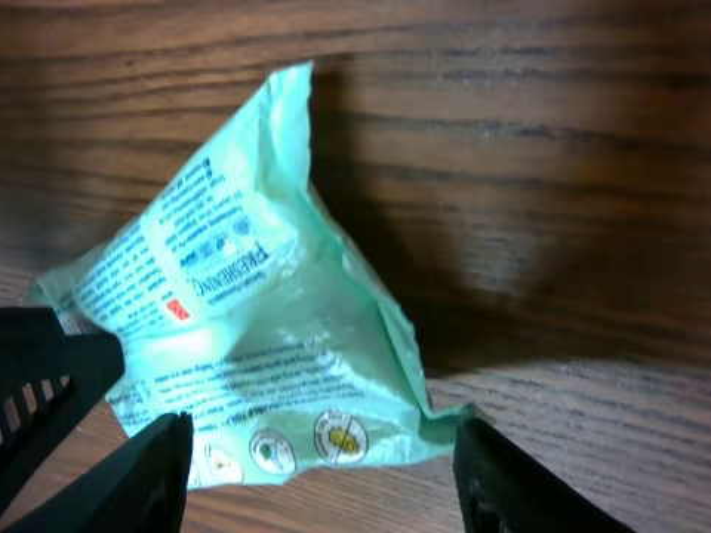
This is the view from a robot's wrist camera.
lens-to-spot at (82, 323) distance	5.4 inches
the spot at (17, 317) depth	5.0 inches
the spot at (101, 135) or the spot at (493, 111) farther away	the spot at (101, 135)
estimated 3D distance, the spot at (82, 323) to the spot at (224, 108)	3.1 inches
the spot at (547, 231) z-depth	3.6 inches
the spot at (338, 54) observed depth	3.6 inches
